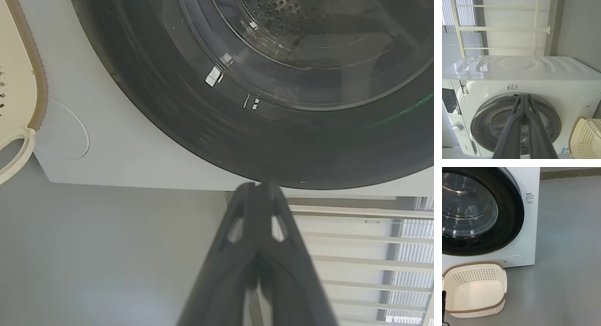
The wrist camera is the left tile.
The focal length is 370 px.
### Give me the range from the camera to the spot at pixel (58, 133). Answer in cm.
Approximately 53.4 cm.

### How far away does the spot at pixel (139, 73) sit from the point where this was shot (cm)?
Approximately 38.2 cm.

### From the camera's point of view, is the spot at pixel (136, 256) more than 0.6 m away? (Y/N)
Y.

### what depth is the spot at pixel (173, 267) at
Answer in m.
Approximately 1.104 m.

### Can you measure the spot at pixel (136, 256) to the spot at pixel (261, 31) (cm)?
Approximately 67.7 cm.

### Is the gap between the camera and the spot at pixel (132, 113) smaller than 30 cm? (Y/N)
N.

